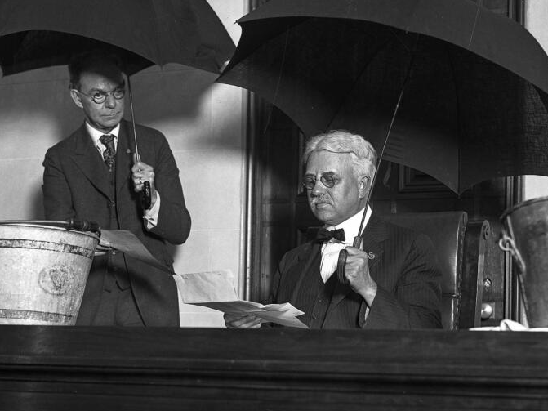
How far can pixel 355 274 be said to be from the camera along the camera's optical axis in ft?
9.81

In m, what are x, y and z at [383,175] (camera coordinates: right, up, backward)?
(0.42, 0.12, -4.56)

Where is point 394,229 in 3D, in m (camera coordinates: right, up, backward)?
(0.37, -0.07, -3.61)

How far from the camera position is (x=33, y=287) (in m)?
2.57

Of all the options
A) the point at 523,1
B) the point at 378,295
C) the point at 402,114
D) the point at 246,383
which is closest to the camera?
the point at 246,383

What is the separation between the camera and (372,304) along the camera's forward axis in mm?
3137

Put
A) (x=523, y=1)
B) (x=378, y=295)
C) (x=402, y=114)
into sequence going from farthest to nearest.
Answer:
(x=523, y=1) > (x=402, y=114) > (x=378, y=295)

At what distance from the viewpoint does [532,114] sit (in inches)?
133

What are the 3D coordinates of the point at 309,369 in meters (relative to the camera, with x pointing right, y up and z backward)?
(0.06, -0.30, -2.14)

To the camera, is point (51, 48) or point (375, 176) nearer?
point (375, 176)

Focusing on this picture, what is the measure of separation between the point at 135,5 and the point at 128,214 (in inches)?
27.1

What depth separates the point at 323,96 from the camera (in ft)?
12.7

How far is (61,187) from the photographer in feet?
12.7

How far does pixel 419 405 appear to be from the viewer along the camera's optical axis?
2.07 metres

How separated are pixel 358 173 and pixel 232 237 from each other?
1165 mm

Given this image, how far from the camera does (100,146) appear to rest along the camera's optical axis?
3.89m

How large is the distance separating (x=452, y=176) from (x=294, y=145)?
1221 millimetres

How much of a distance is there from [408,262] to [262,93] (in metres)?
0.74

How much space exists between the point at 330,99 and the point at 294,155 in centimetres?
87

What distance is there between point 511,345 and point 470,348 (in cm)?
7

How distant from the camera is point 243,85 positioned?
12.2ft

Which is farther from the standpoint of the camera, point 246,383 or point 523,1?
point 523,1
